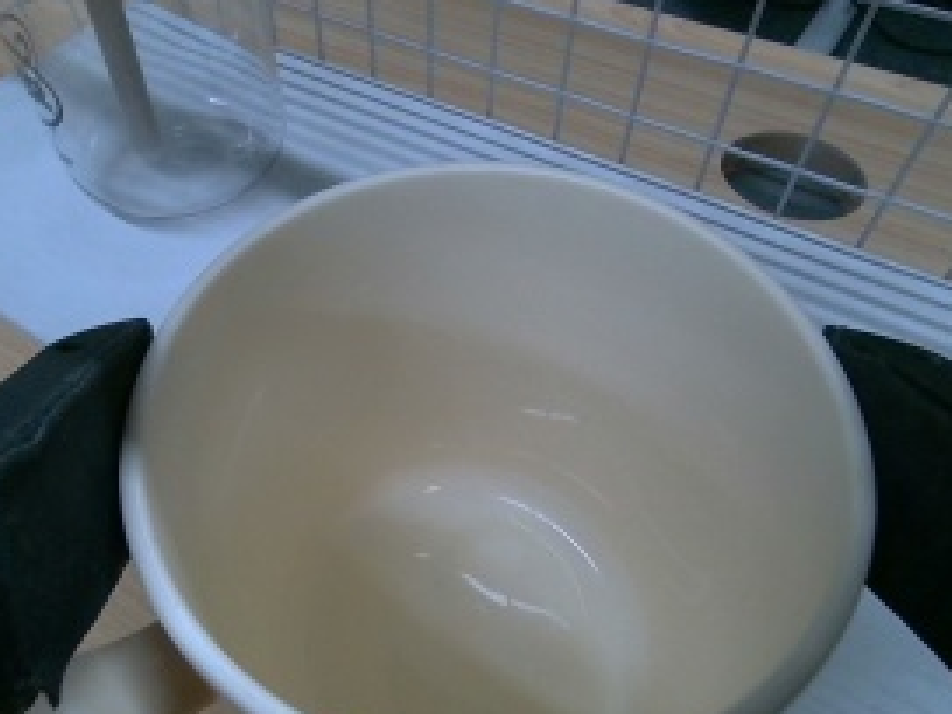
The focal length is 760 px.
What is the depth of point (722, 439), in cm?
10.2
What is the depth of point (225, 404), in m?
0.101
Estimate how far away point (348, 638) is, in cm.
12.0
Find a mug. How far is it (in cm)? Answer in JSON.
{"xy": [498, 470], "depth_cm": 14.1}
